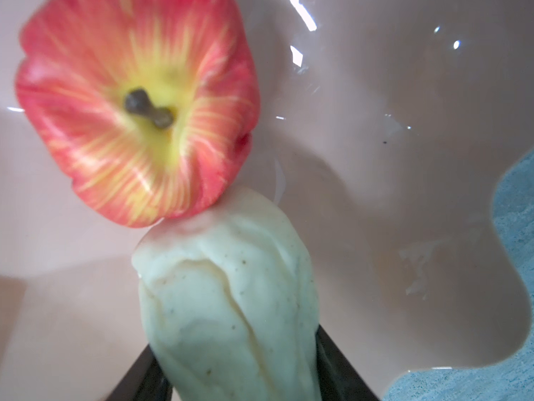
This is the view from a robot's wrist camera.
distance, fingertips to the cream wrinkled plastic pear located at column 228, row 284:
0.043 meters.
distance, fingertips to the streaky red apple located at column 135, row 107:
0.084 meters.
